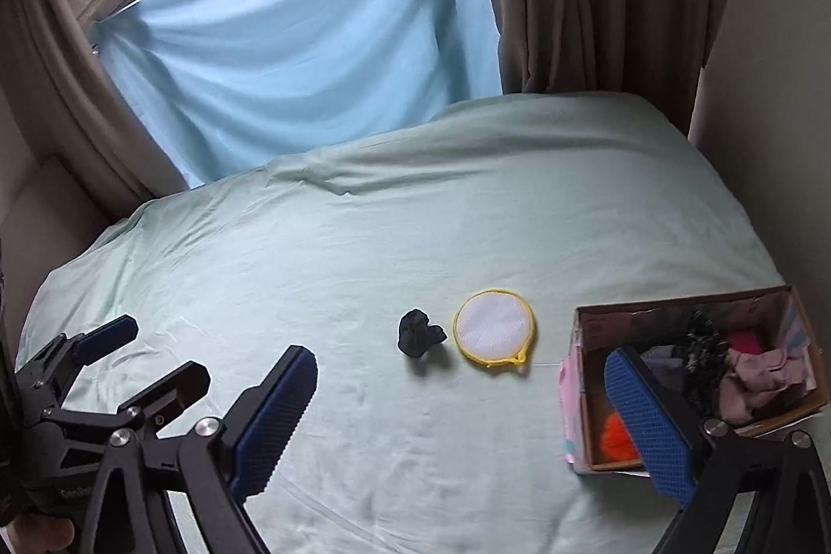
1. If every pixel's x is replaced by image width minus x, does the crumpled black sock at pixel (420, 332) then sit to the left or right of the orange pompom?
Right.
2. Scanning upward from the bottom edge of the image, which of the orange pompom or the crumpled black sock at pixel (420, 332) do you hit last?
The crumpled black sock.
3. Listing them left to right as the camera sees them, which should I name first, the orange pompom or the crumpled black sock at pixel (420, 332)?
The crumpled black sock.
4. Suppose the picture is drawn on a screen starting at its bottom row. Which shows up first, the orange pompom or the crumpled black sock at pixel (420, 332)?
The orange pompom.
5. If the two were slid sideways, each keeping its distance from the camera, until they overlapped in the picture, which of the crumpled black sock at pixel (420, 332) or the orange pompom would be on top?
The orange pompom.
